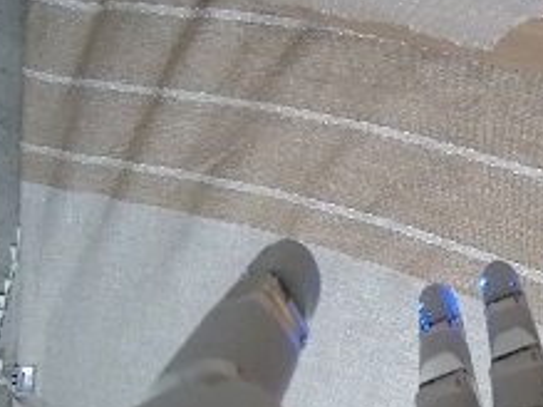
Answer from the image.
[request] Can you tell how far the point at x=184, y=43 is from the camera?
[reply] Approximately 92.5 cm.
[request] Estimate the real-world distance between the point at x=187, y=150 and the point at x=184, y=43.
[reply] Approximately 13.9 cm.
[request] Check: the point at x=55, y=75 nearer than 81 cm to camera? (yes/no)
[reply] No.
